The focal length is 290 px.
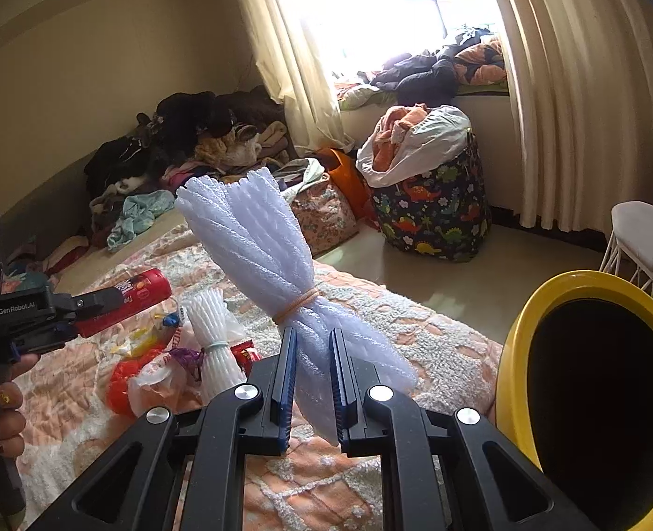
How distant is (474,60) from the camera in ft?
2.980

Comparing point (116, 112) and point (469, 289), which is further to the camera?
point (116, 112)

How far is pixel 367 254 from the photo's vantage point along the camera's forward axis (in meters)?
1.389

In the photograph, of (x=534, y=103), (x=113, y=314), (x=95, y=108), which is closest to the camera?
(x=113, y=314)

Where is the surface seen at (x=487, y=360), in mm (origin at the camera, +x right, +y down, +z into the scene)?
(175, 102, 263)

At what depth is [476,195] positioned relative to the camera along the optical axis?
1027 millimetres

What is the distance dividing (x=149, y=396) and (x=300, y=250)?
8.41 inches

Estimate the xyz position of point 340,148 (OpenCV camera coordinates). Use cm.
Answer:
(8.8, -71.3, 165.0)

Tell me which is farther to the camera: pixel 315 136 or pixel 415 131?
pixel 315 136

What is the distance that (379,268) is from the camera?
1.277m

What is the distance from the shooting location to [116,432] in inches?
8.78

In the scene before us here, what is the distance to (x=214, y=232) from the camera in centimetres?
12.4

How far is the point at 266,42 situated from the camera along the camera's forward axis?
1462 mm

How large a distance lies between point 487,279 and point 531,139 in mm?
579

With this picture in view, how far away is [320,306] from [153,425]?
89 mm

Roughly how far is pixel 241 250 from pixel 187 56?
9.139 ft

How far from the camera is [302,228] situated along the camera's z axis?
141.2cm
